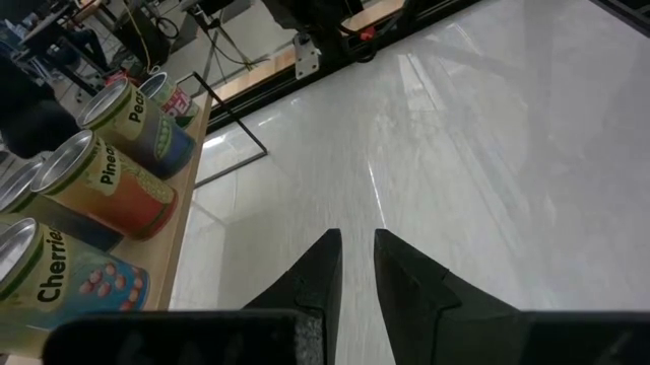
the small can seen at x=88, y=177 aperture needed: 6.1 centimetres
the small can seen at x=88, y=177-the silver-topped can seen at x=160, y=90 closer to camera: The small can
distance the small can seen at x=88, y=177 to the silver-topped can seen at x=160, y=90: 15.6 centimetres
